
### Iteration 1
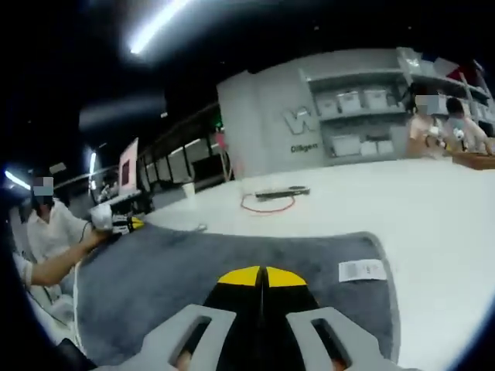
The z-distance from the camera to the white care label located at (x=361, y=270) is 0.13 meters.

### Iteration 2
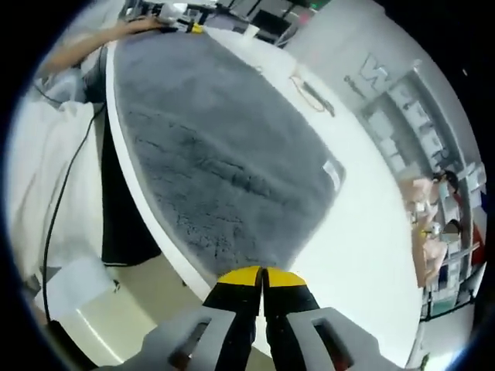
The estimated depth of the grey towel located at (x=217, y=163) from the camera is 0.16 meters.
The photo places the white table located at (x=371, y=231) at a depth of 0.30 meters.
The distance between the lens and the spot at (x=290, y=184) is 0.20 meters.
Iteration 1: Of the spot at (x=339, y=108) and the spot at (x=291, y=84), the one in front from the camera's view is the spot at (x=339, y=108).
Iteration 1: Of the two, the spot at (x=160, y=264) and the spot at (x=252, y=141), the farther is the spot at (x=252, y=141).
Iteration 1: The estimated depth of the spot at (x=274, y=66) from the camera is 2.08 meters.
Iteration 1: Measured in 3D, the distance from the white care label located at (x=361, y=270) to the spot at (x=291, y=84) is 2.67 meters.
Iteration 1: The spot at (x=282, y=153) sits 2.44 meters from the camera.
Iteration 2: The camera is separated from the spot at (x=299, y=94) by 0.41 meters.
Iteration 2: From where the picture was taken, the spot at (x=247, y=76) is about 0.28 meters away.
